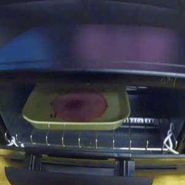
Q: Estimate how far the surface at (161, 2) lies from the surface at (1, 23) in the physical scene.
A: approx. 0.582 metres
Q: depth of the surface at (135, 73)
A: approx. 0.176 metres
Q: Looking at this photo, what's the depth of the surface at (49, 16)?
A: approx. 0.660 metres
Q: depth from camera for the surface at (52, 77)
A: approx. 0.185 metres
Q: How much farther from the viewer is the surface at (140, 100) than the surface at (49, 61)?
A: approx. 0.197 metres
Q: What is the depth value of the surface at (1, 23)?
A: approx. 0.663 metres
Q: Please tell me the depth of the surface at (161, 2) as seen from the camera.
A: approx. 0.618 metres
Q: If you stretched a string from the surface at (49, 61) straight to the surface at (49, 16), how long would it be?
A: approx. 0.546 metres
